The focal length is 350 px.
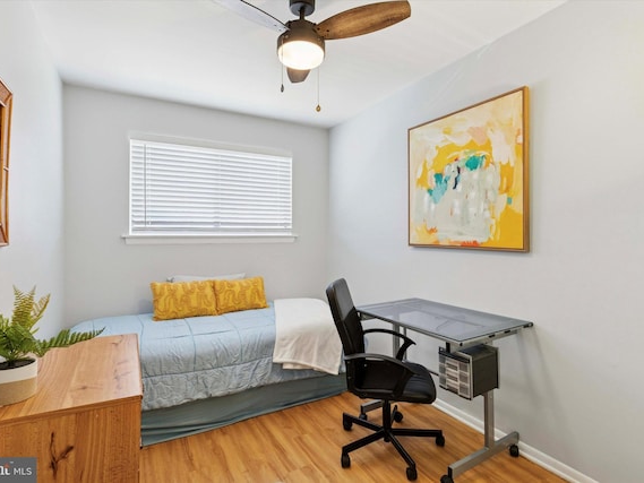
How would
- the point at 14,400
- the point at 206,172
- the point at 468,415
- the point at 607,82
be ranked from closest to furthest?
the point at 14,400 < the point at 607,82 < the point at 468,415 < the point at 206,172

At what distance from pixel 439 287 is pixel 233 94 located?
244 cm

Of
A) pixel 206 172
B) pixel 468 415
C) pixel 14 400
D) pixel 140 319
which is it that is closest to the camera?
pixel 14 400

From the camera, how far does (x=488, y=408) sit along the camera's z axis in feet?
6.69

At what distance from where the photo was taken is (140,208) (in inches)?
129

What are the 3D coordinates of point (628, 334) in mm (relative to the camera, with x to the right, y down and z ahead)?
(1503, 455, 1704)

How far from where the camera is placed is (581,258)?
74.1 inches

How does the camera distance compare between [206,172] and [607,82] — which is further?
[206,172]

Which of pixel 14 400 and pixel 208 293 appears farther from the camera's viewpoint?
pixel 208 293

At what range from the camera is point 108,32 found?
85.8 inches

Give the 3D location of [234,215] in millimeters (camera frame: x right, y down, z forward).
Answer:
(-937, -280, 3710)

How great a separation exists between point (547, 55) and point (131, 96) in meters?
3.30

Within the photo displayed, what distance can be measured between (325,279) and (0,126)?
3207mm

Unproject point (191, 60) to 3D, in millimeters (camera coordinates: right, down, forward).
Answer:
(-948, -1319, 2514)

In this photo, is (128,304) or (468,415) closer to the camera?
(468,415)

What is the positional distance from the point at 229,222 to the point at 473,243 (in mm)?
2418

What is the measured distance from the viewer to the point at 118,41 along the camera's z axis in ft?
7.47

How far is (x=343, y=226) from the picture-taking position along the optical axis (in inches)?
152

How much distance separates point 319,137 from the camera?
4129 millimetres

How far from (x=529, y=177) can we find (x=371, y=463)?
6.45ft

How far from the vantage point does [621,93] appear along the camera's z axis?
5.67 feet

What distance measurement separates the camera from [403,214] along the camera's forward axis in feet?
9.90

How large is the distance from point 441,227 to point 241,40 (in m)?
1.91
